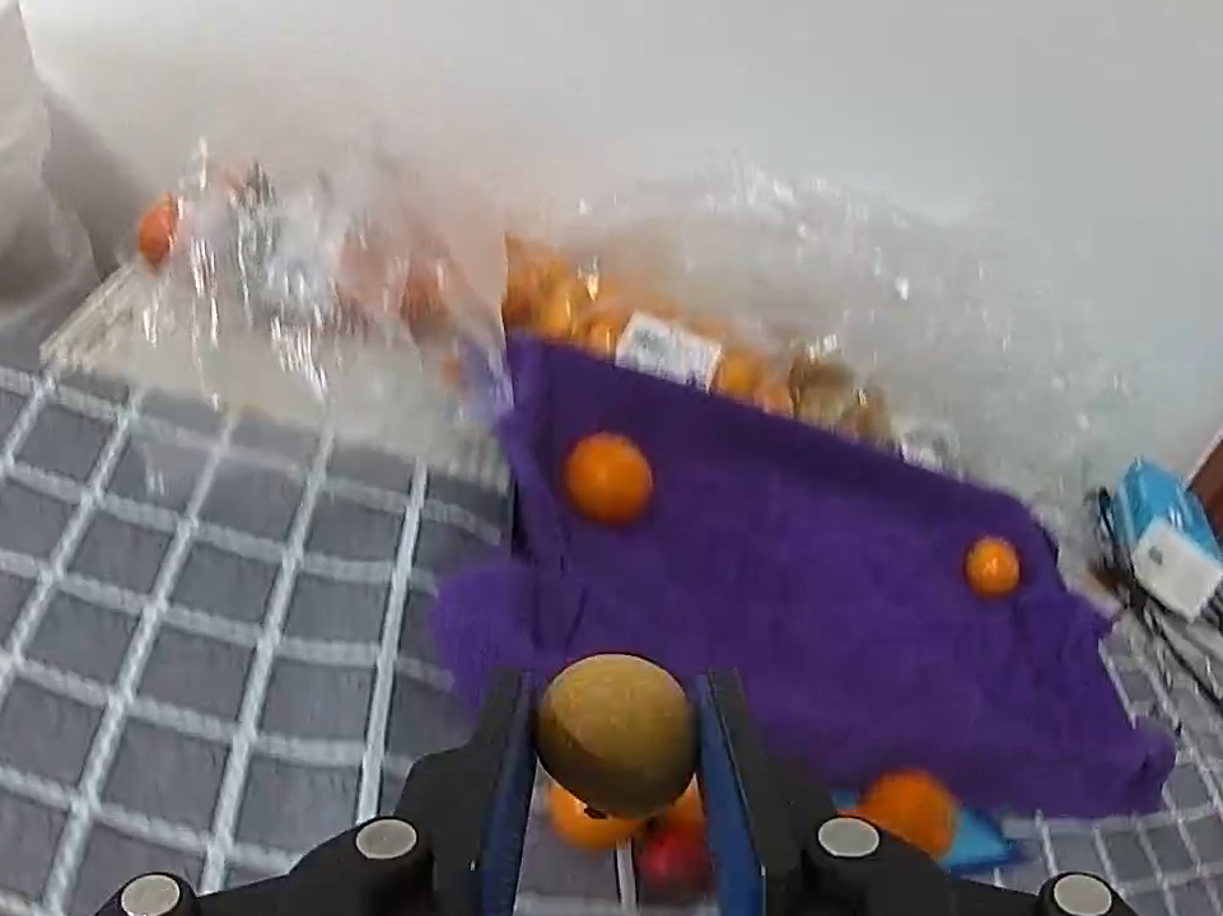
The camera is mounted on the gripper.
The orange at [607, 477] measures 3.9 cm across.
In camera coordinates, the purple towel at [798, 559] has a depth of 38.1 cm.
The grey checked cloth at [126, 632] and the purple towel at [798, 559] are 30.0 cm apart.
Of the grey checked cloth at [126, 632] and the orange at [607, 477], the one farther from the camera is the orange.
